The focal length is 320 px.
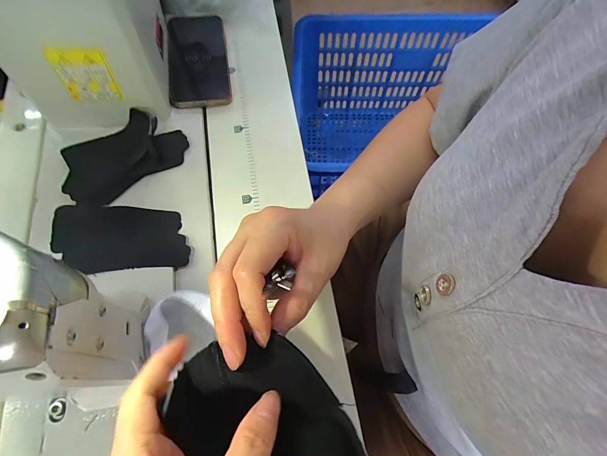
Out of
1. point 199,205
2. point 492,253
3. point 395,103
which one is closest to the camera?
point 492,253

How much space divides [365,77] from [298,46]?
0.21 meters

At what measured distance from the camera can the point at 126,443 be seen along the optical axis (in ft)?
0.50

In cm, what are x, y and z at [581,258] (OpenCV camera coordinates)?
(13.6, 1.5, 15.7)

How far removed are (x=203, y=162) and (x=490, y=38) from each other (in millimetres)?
308

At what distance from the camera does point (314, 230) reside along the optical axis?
22.9 centimetres

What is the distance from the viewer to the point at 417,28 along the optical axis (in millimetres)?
764

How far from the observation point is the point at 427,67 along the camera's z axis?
860 mm

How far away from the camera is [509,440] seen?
0.518 ft

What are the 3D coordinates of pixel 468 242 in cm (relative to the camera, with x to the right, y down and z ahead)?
(9.4, 0.8, 18.3)

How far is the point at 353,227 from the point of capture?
27.1 centimetres

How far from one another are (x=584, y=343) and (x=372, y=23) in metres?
0.81

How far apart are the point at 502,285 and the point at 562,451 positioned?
7.4 centimetres

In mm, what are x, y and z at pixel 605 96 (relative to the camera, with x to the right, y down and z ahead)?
(149, -65, 157)

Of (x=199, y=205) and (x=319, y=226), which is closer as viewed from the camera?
(x=319, y=226)

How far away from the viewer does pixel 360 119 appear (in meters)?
0.99

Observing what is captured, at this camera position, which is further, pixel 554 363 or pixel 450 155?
pixel 450 155

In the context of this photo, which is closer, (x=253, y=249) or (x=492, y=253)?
(x=492, y=253)

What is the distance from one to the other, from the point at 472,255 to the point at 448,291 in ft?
0.08

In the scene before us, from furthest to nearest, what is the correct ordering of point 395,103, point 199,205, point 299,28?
point 395,103 > point 299,28 > point 199,205

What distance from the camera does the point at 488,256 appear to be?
164 millimetres

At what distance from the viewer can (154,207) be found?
35.0cm

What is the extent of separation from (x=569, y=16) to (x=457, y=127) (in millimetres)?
105
